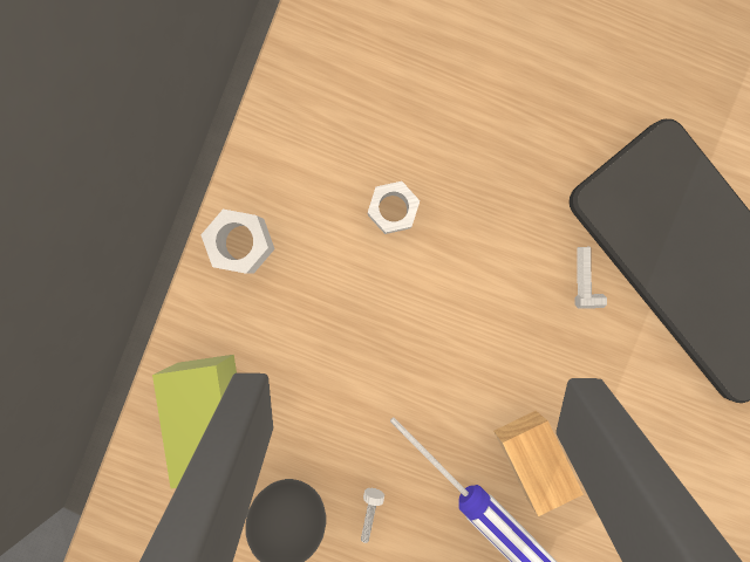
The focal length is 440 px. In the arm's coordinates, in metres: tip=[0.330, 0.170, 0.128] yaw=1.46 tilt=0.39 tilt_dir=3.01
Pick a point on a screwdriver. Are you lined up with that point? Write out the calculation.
Screwdriver: pixel (489, 515)
Spot straight below the gripper: (387, 321)
Gap right in the picture ≈ 0.057 m
Gap up in the picture ≈ -0.103 m
Picture right, in the arm's axes = (cos(yaw), sin(yaw)) = (cos(1.46), sin(1.46)) = (0.111, 0.994)
Picture up, in the arm's axes = (-sin(yaw), cos(yaw)) = (-0.994, 0.111)
Move = gap right × picture right + gap up × picture up = 0.057 × (0.111, 0.994) + (-0.103) × (-0.994, 0.111) = (0.109, 0.045) m
Target = tip + move = (0.330, 0.170) + (0.109, 0.045) = (0.439, 0.215) m
Distance to move = √(0.109² + 0.045²) = 0.118 m
Lined up (within 0.02 m)? 0.118 ≥ 0.02, so no
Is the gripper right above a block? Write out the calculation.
Block: pixel (189, 406)
Spot straight below the gripper: (387, 321)
Gap right in the picture ≈ -0.104 m
Gap up in the picture ≈ -0.042 m
Picture right, in the arm's axes = (cos(yaw), sin(yaw)) = (cos(1.46), sin(1.46)) = (0.111, 0.994)
Picture up, in the arm's axes = (-sin(yaw), cos(yaw)) = (-0.994, 0.111)
Move = gap right × picture right + gap up × picture up = -0.104 × (0.111, 0.994) + (-0.042) × (-0.994, 0.111) = (0.030, -0.108) m
Target = tip + move = (0.330, 0.170) + (0.030, -0.108) = (0.360, 0.062) m
Distance to move = √(0.030² + (-0.108)²) = 0.112 m
Lined up (within 0.02 m)? 0.112 ≥ 0.02, so no
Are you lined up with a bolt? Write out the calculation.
Bolt: pixel (372, 500)
Spot straight below the gripper: (387, 321)
Gap right in the picture ≈ -0.008 m
Gap up in the picture ≈ -0.099 m
Picture right, in the arm's axes = (cos(yaw), sin(yaw)) = (cos(1.46), sin(1.46)) = (0.111, 0.994)
Picture up, in the arm's axes = (-sin(yaw), cos(yaw)) = (-0.994, 0.111)
Move = gap right × picture right + gap up × picture up = -0.008 × (0.111, 0.994) + (-0.099) × (-0.994, 0.111) = (0.098, -0.019) m
Target = tip + move = (0.330, 0.170) + (0.098, -0.019) = (0.428, 0.151) m
Distance to move = √(0.098² + (-0.019)²) = 0.100 m
Lined up (within 0.02 m)? 0.100 ≥ 0.02, so no
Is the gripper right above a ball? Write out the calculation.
Ball: pixel (285, 522)
Spot straight below the gripper: (387, 321)
Gap right in the picture ≈ -0.052 m
Gap up in the picture ≈ -0.096 m
Picture right, in the arm's axes = (cos(yaw), sin(yaw)) = (cos(1.46), sin(1.46)) = (0.111, 0.994)
Picture up, in the arm's axes = (-sin(yaw), cos(yaw)) = (-0.994, 0.111)
Move = gap right × picture right + gap up × picture up = -0.052 × (0.111, 0.994) + (-0.096) × (-0.994, 0.111) = (0.090, -0.062) m
Target = tip + move = (0.330, 0.170) + (0.090, -0.062) = (0.420, 0.108) m
Distance to move = √(0.090² + (-0.062)²) = 0.109 m
Lined up (within 0.02 m)? 0.109 ≥ 0.02, so no
